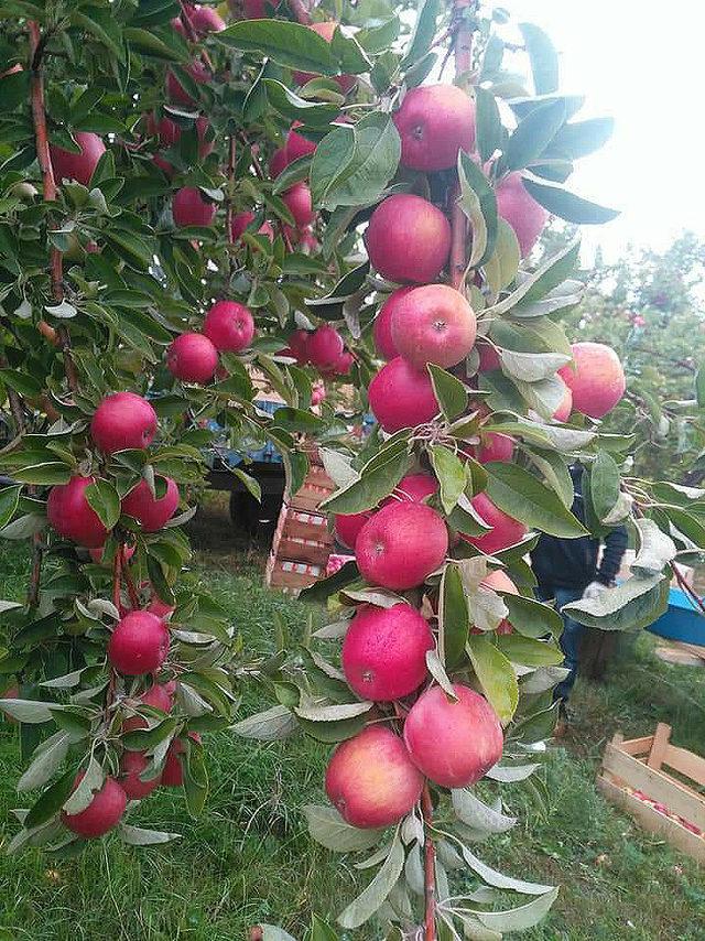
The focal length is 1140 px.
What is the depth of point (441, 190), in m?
1.05
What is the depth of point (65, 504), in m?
1.28
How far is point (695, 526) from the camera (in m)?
1.01
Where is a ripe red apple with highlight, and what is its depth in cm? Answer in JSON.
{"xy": [453, 736], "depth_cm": 90.8}
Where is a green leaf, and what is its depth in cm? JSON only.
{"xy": [281, 44], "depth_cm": 100.8}
